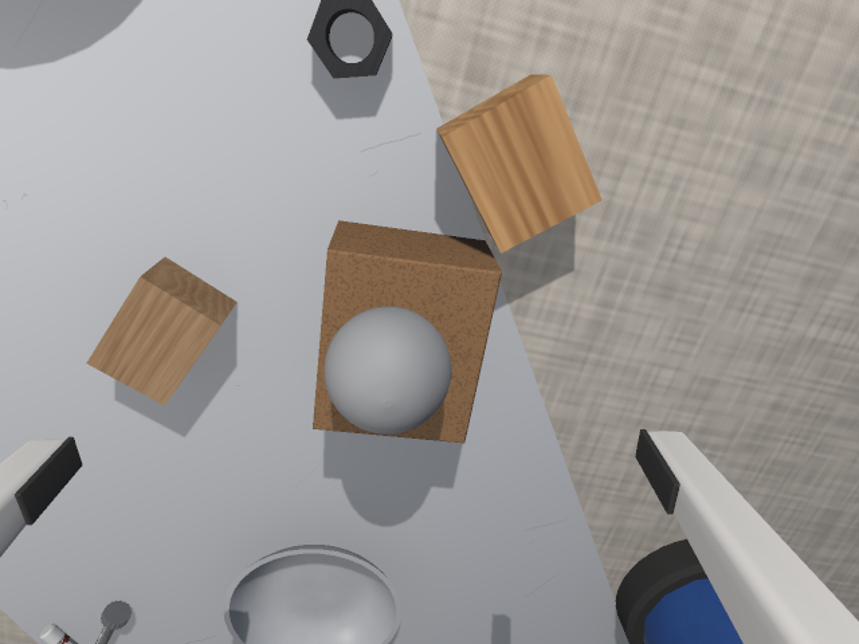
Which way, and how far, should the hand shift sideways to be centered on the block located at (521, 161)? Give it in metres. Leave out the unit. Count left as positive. -0.047
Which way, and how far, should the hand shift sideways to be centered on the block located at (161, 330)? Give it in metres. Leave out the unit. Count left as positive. 0.091
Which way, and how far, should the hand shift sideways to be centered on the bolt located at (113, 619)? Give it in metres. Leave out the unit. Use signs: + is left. 0.157
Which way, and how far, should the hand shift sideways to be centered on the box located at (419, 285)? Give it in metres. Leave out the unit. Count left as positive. -0.011
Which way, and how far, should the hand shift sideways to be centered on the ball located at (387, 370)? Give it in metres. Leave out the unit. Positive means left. -0.001
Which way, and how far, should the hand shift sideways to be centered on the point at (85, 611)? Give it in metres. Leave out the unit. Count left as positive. 0.180
